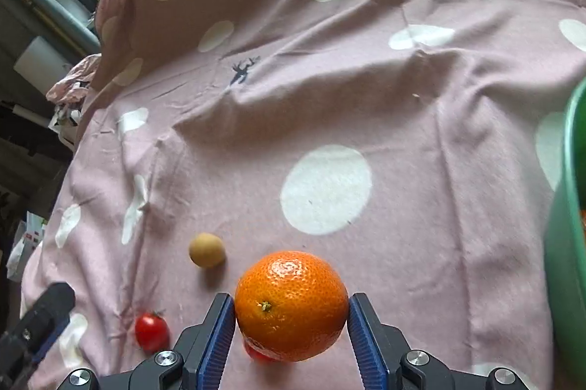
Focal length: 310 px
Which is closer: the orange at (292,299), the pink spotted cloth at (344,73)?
the orange
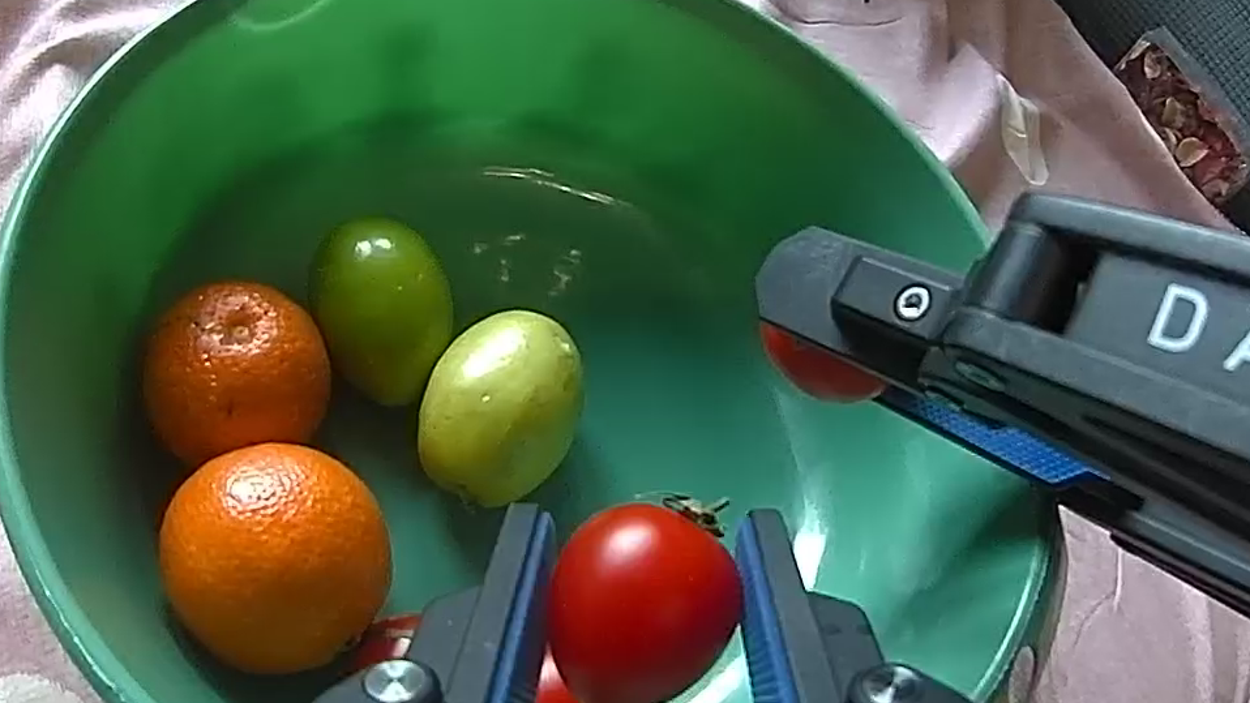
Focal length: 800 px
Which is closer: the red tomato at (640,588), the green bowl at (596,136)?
the red tomato
